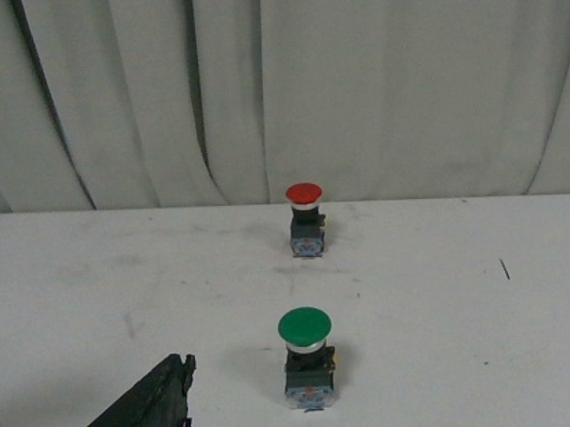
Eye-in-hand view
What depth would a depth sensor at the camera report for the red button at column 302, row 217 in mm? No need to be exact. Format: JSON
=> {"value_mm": 584}
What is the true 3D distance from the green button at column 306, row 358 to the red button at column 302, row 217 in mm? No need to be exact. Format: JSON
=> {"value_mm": 216}
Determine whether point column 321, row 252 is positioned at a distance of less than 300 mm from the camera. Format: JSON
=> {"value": false}
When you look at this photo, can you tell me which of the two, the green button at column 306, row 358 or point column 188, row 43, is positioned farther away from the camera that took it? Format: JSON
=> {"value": "point column 188, row 43"}
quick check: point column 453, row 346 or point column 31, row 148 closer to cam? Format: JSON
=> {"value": "point column 453, row 346"}
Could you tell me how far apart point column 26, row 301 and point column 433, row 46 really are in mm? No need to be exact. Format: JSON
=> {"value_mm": 496}
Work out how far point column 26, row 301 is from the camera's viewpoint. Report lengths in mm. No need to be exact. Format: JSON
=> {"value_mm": 582}
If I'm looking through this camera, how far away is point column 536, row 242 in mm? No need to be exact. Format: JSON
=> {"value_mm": 594}
